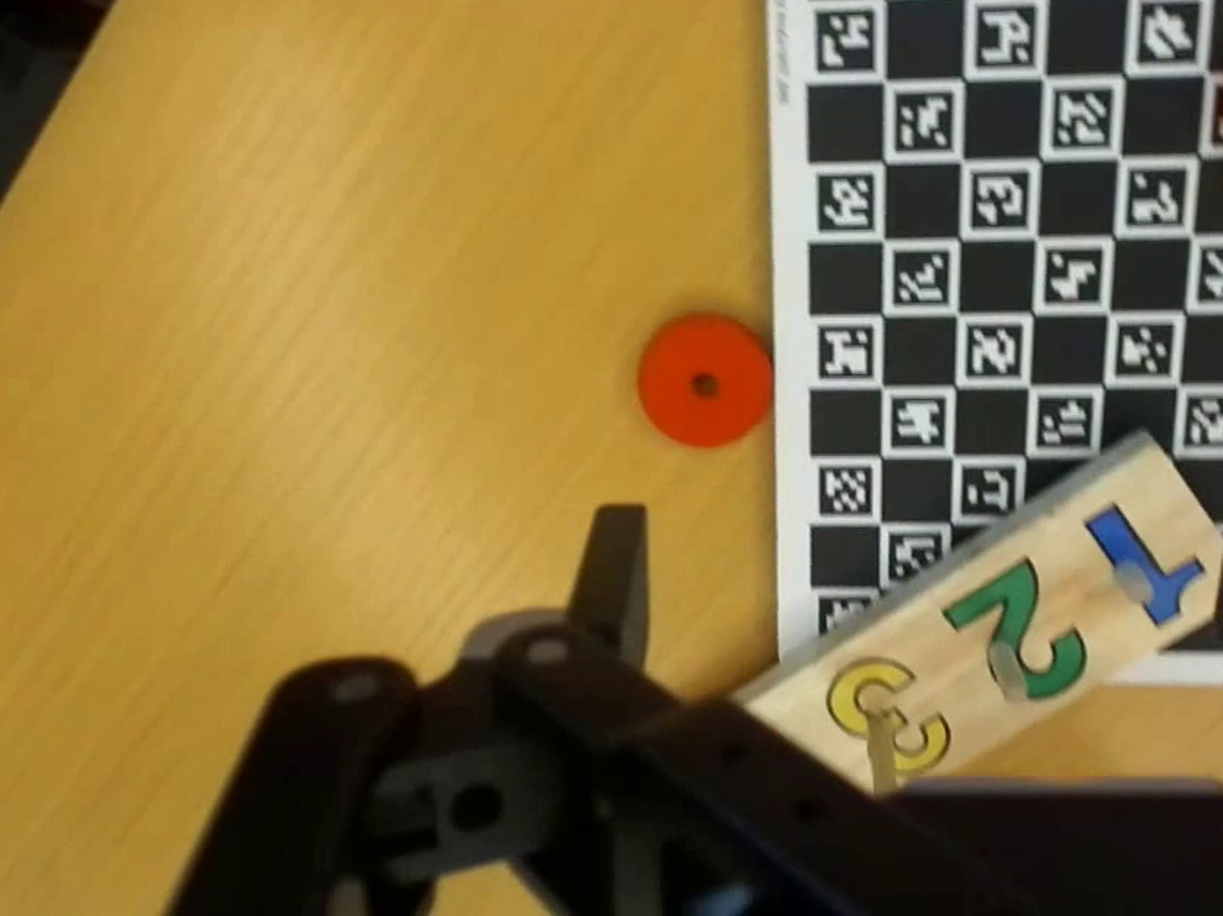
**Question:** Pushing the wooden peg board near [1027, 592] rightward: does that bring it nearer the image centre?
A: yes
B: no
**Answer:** B

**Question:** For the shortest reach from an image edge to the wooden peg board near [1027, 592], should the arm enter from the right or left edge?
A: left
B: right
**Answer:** B

